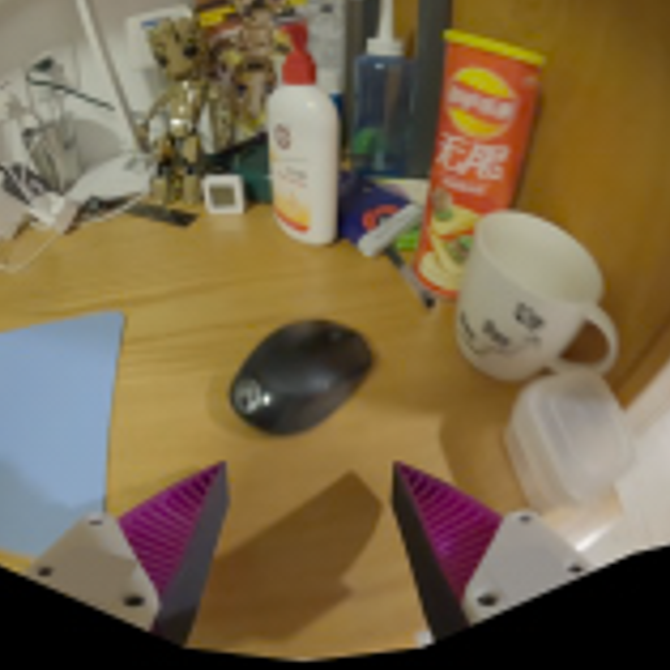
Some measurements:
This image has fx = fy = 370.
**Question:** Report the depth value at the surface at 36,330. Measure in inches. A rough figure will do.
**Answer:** approximately 11 inches

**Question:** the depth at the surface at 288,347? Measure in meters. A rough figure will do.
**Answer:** approximately 0.23 meters

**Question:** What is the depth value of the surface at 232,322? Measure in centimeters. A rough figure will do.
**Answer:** approximately 28 centimeters

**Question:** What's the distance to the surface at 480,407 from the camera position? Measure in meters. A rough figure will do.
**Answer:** approximately 0.24 meters

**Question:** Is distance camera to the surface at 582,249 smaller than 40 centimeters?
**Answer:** yes

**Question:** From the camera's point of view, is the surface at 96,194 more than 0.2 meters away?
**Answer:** yes

